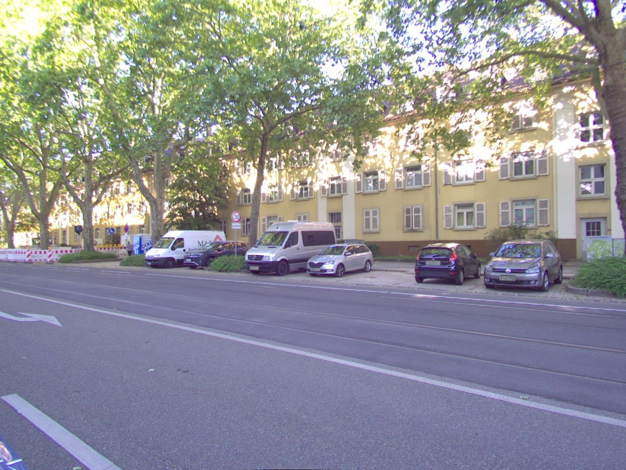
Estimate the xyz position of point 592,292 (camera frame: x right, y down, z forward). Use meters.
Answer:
(7.91, 1.57, 11.51)

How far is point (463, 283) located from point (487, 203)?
1335 cm

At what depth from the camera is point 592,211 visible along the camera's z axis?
22509 mm

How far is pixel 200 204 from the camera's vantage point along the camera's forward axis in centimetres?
3740

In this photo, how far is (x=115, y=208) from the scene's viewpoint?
52.6 metres

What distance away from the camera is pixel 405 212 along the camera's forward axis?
2886cm

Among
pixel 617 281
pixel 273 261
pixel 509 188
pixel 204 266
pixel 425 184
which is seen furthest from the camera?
pixel 425 184

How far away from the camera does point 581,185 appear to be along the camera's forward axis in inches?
904

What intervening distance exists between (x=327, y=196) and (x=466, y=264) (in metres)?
19.0

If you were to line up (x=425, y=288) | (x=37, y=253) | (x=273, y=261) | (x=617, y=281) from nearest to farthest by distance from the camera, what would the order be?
(x=617, y=281), (x=425, y=288), (x=273, y=261), (x=37, y=253)

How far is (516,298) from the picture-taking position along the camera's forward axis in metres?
10.6

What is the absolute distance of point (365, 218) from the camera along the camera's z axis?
30.7 m

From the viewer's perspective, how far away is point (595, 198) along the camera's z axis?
2241cm

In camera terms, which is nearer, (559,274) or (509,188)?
(559,274)

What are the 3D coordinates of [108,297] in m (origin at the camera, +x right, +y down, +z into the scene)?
(-5.61, 1.67, 10.42)

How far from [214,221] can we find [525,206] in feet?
89.8

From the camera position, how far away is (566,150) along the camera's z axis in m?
23.2

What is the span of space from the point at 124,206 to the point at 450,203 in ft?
139

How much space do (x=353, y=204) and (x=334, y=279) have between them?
14755 mm

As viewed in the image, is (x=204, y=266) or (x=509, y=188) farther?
(x=509, y=188)

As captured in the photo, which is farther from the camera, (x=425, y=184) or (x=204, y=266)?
(x=425, y=184)

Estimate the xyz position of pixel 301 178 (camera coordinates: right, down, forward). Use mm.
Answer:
(-1090, -4821, 34532)

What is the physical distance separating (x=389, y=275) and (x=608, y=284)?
27.7 feet
